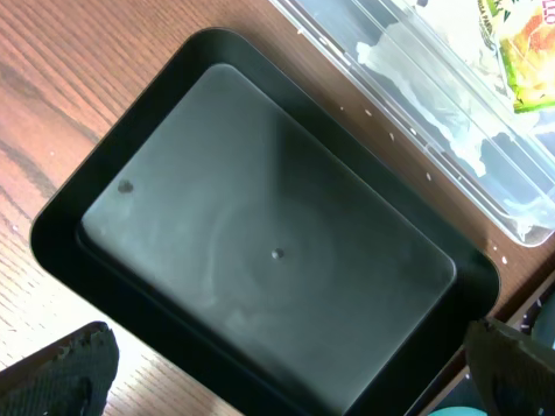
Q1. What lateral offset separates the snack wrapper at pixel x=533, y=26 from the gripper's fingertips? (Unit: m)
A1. right 0.16

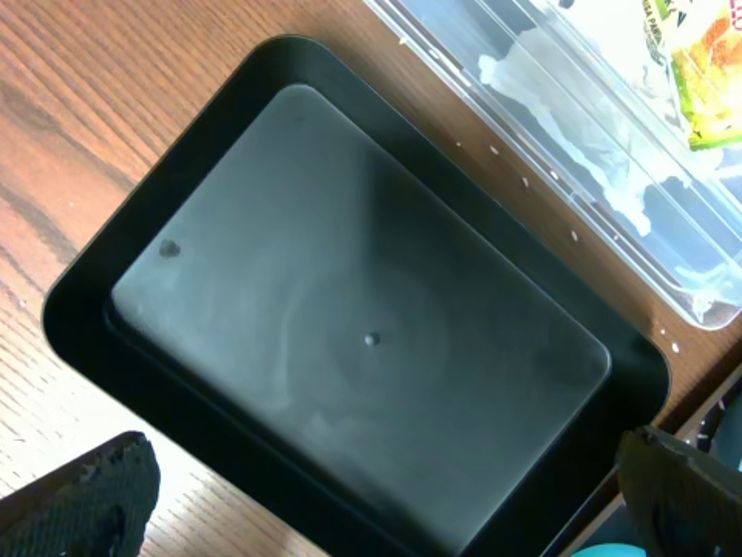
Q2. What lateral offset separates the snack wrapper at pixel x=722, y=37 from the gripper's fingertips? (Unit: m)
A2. right 0.16

